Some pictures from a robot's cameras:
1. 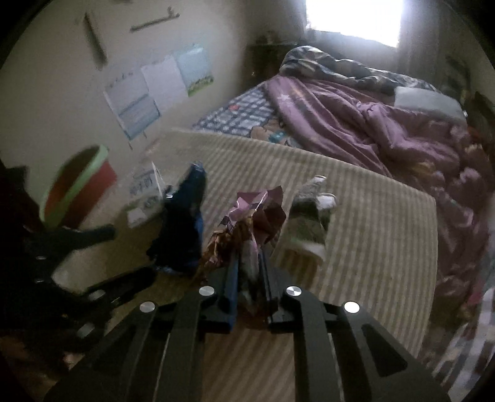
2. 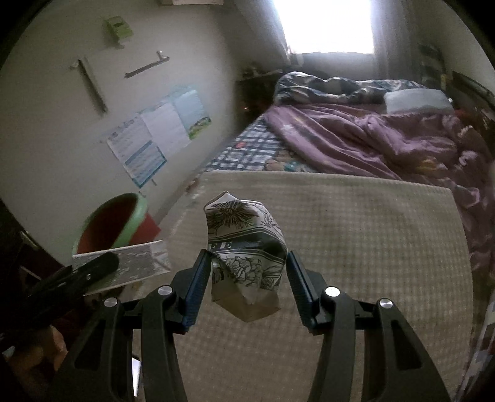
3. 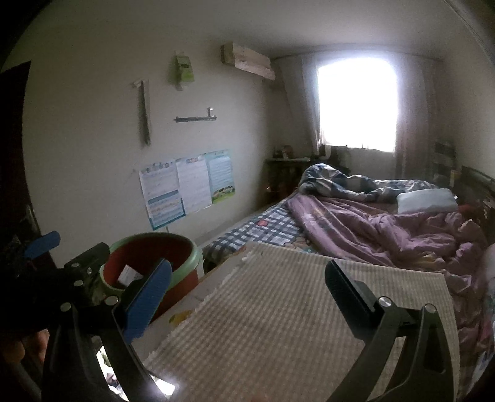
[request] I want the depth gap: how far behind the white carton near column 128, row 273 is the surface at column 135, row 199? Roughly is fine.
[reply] My estimate is 41 inches.
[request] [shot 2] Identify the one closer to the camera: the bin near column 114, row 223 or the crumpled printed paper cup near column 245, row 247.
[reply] The crumpled printed paper cup is closest.
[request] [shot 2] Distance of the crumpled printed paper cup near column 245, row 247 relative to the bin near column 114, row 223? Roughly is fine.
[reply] Approximately 19 inches.
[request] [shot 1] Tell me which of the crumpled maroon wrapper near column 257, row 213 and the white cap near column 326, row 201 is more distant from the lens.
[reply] The white cap is further.
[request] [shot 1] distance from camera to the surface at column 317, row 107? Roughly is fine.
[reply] 35 inches, roughly.
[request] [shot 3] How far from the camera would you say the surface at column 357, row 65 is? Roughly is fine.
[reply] Close to 72 inches.
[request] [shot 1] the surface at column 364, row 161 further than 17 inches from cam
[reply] Yes.
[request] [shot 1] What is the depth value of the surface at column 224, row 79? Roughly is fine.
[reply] The surface at column 224, row 79 sits about 76 inches away.
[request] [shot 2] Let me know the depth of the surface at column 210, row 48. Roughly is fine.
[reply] Its depth is about 69 inches.
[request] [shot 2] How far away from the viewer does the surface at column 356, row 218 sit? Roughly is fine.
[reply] The depth is 9 inches.
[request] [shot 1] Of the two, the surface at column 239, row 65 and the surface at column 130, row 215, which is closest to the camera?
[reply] That's the surface at column 130, row 215.
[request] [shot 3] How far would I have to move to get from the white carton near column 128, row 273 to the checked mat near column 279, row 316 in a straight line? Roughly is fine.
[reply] 14 inches
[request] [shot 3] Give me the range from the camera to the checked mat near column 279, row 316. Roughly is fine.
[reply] About 11 inches from the camera.
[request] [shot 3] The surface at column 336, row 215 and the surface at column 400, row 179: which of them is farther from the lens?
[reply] The surface at column 400, row 179 sits farther back.
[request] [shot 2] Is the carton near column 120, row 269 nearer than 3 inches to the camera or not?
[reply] No.
